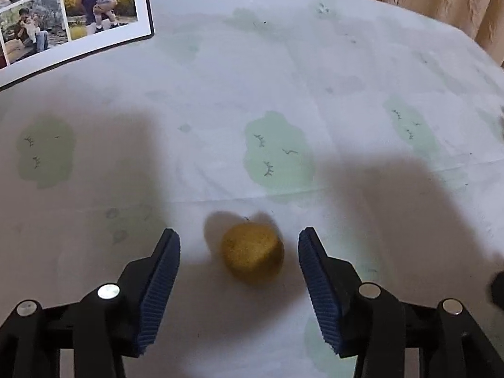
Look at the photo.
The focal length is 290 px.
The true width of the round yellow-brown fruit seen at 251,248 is 2.6 centimetres.
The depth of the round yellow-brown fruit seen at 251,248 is 11.7 centimetres.
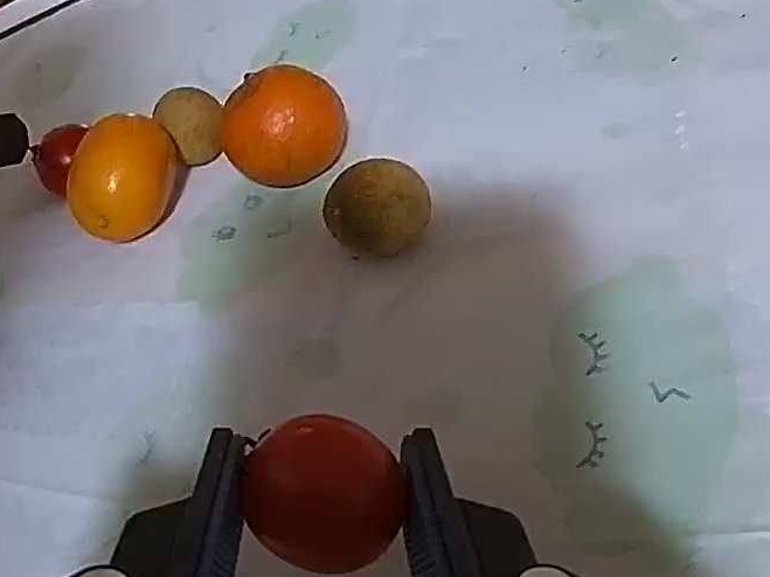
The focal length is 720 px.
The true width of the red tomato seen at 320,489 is 2.7 centimetres.
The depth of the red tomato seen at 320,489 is 10.7 centimetres.
